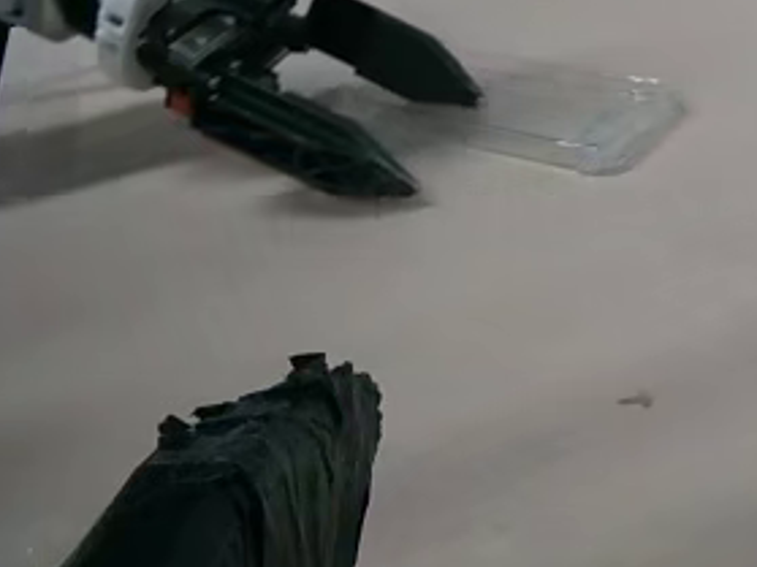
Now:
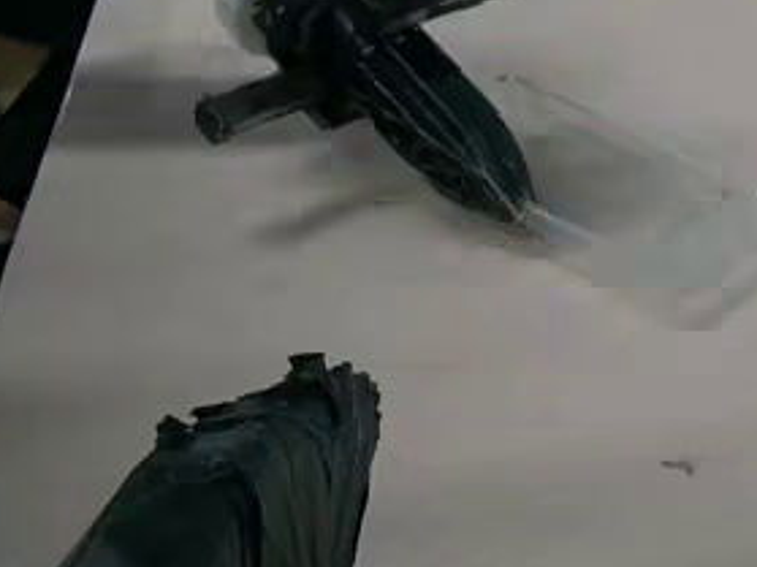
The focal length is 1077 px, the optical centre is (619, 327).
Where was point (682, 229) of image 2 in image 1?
[612, 179]
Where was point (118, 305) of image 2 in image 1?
[66, 344]
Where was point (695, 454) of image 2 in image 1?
[650, 387]
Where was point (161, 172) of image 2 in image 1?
[91, 212]
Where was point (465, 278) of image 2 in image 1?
[405, 261]
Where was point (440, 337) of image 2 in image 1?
[389, 321]
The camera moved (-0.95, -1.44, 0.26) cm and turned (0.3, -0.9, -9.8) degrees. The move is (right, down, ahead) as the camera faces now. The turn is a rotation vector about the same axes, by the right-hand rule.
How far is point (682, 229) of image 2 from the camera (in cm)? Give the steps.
Same point in image 1: (612, 179)
Lens distortion: small
Without the rotation = (612, 179) rotated by (-0.3, 0.9, 9.8) degrees = (654, 187)
Shift in y = 187 − 229 = -42 px
Pixels from centre = 187 − 327 = -140 px
Depth = (focal length × move down − pixels from centre × move ahead) / shift = (1077 × (-1.44) − (-140) × 0.26) / (-42) = (-1550.88 − (-36.4)) / (-42) = -1514.48 / (-42) = 36.1 cm
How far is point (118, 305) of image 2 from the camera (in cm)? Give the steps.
Same point in image 1: (66, 344)
Lens distortion: small
Without the rotation = (66, 344) rotated by (-0.3, 0.9, 9.8) degrees = (92, 257)
Shift in y = 257 − 305 = -48 px
Pixels from centre = 257 − 327 = -70 px
Depth = (focal length × move down − pixels from centre × move ahead) / shift = (1077 × (-1.44) − (-70) × 0.26) / (-48) = (-1550.88 − (-18.2)) / (-48) = -1532.68 / (-48) = 31.9 cm
